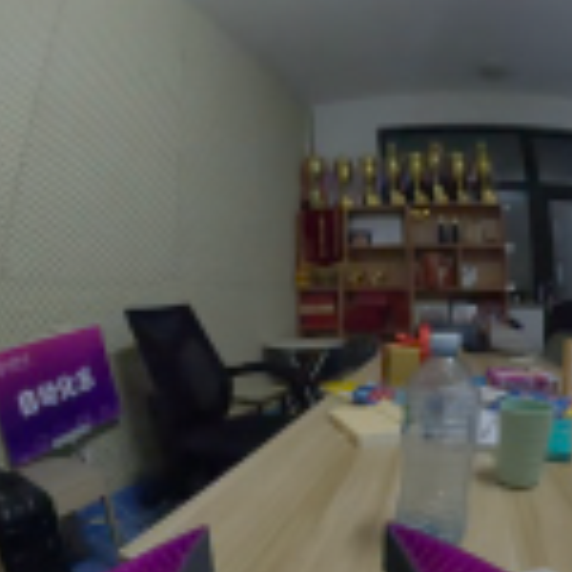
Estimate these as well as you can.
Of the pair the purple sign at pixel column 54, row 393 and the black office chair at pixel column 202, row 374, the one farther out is the black office chair.
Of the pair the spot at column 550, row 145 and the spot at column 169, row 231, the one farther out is the spot at column 550, row 145.
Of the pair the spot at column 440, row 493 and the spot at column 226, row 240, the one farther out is the spot at column 226, row 240.
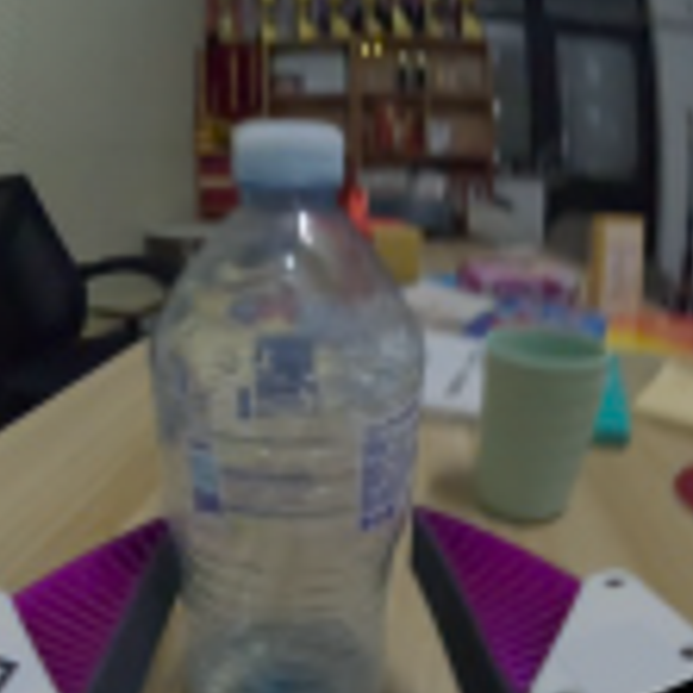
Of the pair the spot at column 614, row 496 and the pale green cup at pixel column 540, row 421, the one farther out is the spot at column 614, row 496.
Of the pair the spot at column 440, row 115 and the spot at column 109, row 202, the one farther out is the spot at column 440, row 115.
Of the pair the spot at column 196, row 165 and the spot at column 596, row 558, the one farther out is the spot at column 196, row 165.
